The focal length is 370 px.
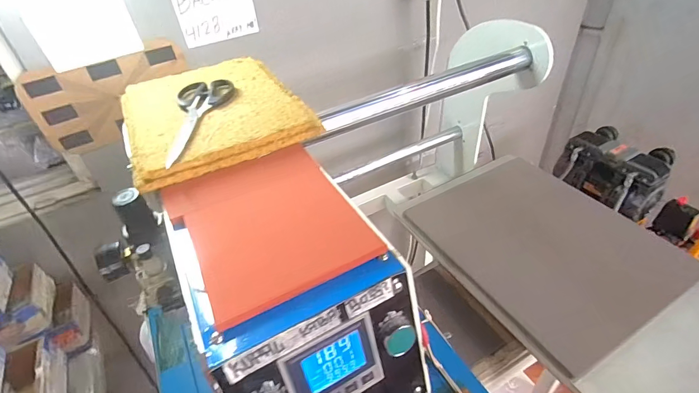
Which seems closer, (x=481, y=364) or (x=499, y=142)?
(x=481, y=364)

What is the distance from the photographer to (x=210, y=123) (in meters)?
0.43

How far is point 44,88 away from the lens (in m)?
0.69

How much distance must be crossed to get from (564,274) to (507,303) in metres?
0.14

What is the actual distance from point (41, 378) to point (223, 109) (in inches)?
22.86

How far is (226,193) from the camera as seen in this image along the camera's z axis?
1.230 ft

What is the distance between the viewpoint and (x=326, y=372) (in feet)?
0.92

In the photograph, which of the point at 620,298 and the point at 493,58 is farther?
the point at 493,58

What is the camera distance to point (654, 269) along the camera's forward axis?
73.8cm

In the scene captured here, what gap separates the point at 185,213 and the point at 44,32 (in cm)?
58.2

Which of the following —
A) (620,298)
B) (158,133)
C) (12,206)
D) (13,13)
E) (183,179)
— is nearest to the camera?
(183,179)

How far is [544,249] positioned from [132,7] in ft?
3.24

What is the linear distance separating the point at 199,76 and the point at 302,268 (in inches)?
15.17

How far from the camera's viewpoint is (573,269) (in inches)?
31.84

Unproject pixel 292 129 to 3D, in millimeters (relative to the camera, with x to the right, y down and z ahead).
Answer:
(-63, -74, 411)

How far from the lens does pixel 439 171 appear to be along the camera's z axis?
1.22m

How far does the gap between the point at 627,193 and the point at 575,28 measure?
0.72 meters

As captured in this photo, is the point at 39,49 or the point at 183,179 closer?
the point at 183,179

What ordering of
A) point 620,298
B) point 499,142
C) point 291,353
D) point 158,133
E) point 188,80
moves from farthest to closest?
point 499,142 > point 620,298 > point 188,80 > point 158,133 > point 291,353

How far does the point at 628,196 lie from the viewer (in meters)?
1.18

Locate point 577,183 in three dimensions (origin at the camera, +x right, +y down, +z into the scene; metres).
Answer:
(0.814, -0.045, 1.330)

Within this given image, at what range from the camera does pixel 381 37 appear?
1002mm

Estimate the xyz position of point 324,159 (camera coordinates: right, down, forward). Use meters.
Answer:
(-0.089, -0.128, 1.299)
